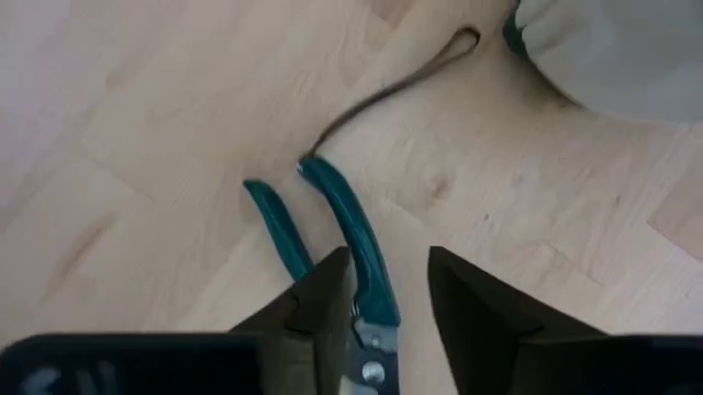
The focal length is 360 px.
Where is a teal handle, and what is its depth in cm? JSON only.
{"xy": [375, 297], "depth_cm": 18.1}
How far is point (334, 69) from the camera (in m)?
0.194
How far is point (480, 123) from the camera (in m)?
0.201
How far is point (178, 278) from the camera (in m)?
0.188
